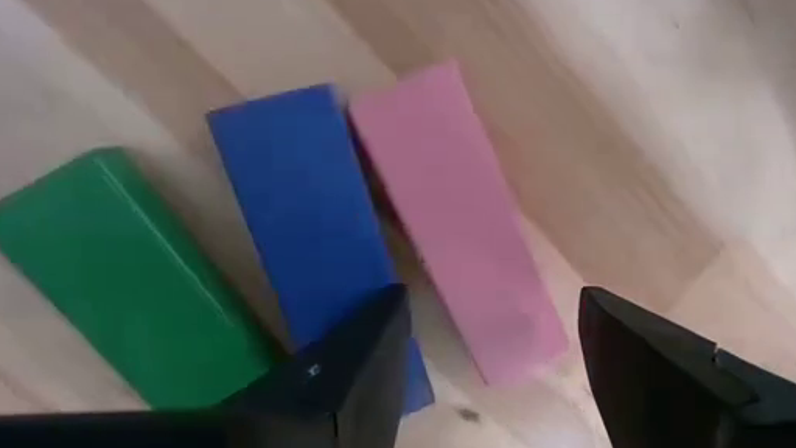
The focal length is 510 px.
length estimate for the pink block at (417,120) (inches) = 2.9
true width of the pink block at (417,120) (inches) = 0.9
